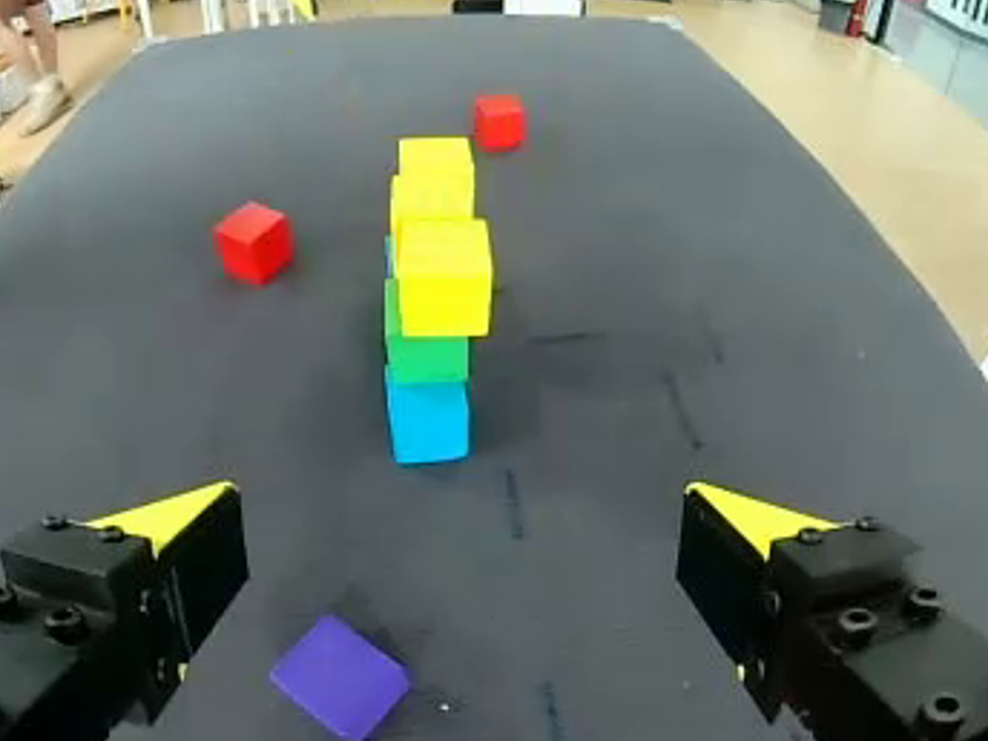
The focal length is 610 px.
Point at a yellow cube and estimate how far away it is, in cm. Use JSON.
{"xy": [443, 257], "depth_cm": 20.1}
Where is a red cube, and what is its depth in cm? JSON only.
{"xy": [251, 236], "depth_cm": 30.5}
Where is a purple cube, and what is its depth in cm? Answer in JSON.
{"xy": [334, 673], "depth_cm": 14.9}
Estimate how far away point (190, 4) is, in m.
3.37
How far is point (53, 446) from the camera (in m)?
0.23
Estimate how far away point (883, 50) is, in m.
3.38
